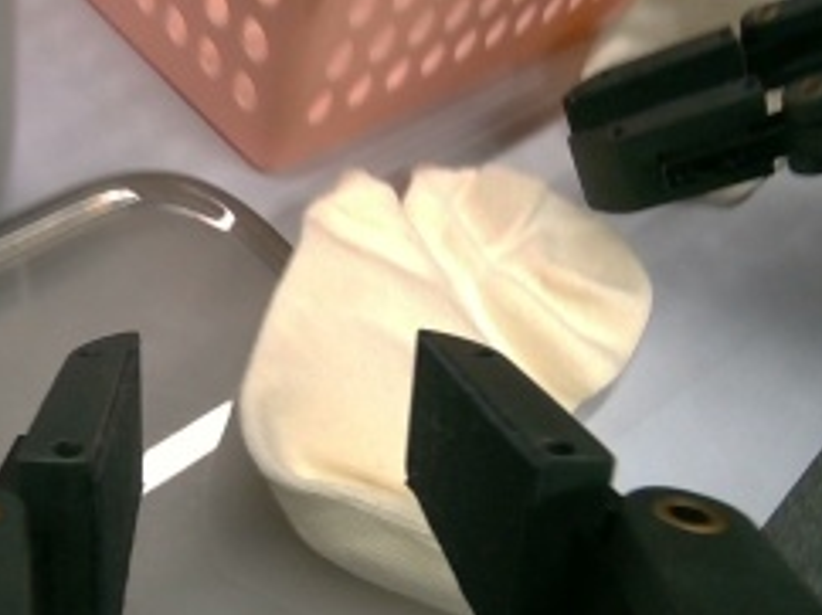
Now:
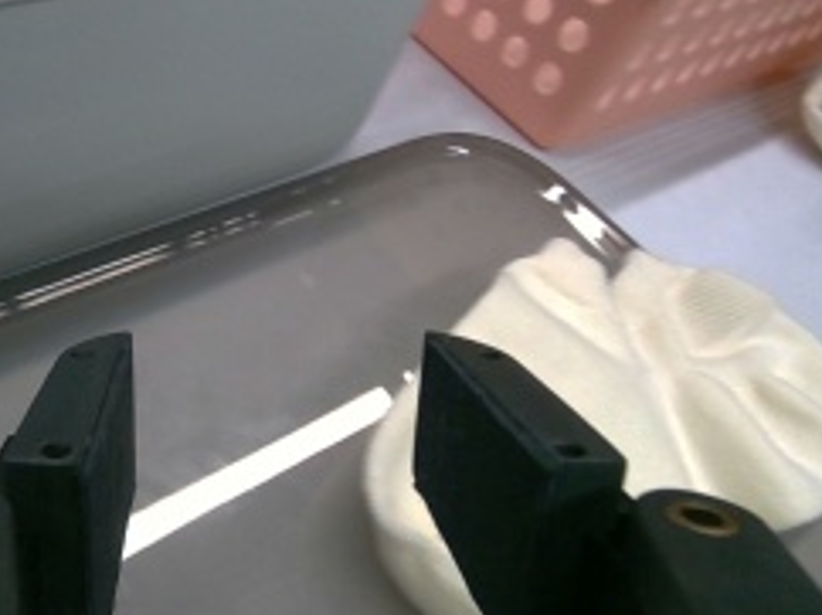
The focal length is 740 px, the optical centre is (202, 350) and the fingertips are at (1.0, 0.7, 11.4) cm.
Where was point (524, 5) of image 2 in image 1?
[204, 2]
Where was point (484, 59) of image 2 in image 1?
[186, 65]
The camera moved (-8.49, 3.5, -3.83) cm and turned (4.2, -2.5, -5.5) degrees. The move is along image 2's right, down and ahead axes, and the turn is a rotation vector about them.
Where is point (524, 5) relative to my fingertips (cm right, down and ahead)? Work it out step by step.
In image 1: (204, 2)
Lens distortion: small
With the camera's turn undone = (204, 2) rotated by (-4.2, 2.5, 5.5) degrees = (266, 69)
Disparity in x = 266 - 524 = -258 px
Pixels from centre = 266 - 202 = 64 px
Depth = (focal length × move right - pixels from centre × move ahead) / disparity = (740 × (-8.49) - 64 × (-3.83)) / (-258) = (-6282.6 - (-245.12)) / (-258) = -6037.48 / (-258) = 23.4 cm
Right of the camera = (x - centre x) × depth / focal length = (524 - 202) × 23.4 / 740 = 10.2 cm
Down from the camera = (y - centre y) × depth / focal length = (5 - 350) × 23.4 / 740 = -10.9 cm
Offset = (right, down, depth) - fingertips = (10.2, -10.9, 23.4) - (1.0, 0.7, 11.4) = (9.2, -11.6, 12.0) cm
Between the fingers? no
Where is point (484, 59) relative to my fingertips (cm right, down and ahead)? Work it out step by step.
In image 1: (186, 65)
Lens distortion: small
With the camera's turn undone = (186, 65) rotated by (-4.2, 2.5, 5.5) degrees = (242, 127)
Disparity in x = 242 - 484 = -242 px
Pixels from centre = 242 - 202 = 40 px
Depth = (focal length × move right - pixels from centre × move ahead) / disparity = (740 × (-8.49) - 40 × (-3.83)) / (-242) = (-6282.6 - (-153.2)) / (-242) = -6129.4 / (-242) = 25.3 cm
Right of the camera = (x - centre x) × depth / focal length = (484 - 202) × 25.3 / 740 = 9.6 cm
Down from the camera = (y - centre y) × depth / focal length = (59 - 350) × 25.3 / 740 = -9.9 cm
Offset = (right, down, depth) - fingertips = (9.6, -9.9, 25.3) - (1.0, 0.7, 11.4) = (8.6, -10.6, 13.9) cm
Between the fingers? no
